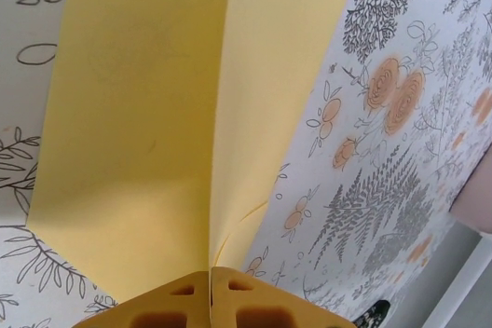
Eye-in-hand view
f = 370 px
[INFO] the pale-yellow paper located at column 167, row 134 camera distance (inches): 4.2
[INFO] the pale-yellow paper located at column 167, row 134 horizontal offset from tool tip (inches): left: 0.5
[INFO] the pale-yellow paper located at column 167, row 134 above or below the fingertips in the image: above
